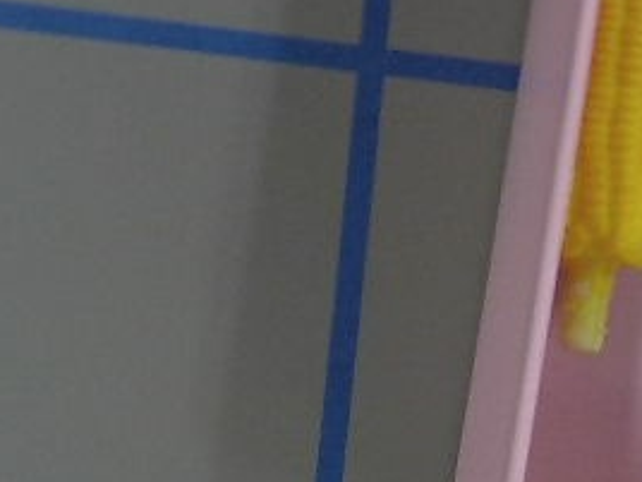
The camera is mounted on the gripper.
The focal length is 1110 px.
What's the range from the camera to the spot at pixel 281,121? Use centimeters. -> 39.6 cm.
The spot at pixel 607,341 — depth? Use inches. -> 15.8 in.
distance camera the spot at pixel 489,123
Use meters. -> 0.403 m.
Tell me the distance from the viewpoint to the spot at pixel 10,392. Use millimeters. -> 383 mm.
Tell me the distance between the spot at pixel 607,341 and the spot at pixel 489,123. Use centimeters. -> 8.9 cm.
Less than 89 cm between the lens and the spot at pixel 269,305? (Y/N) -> Y.
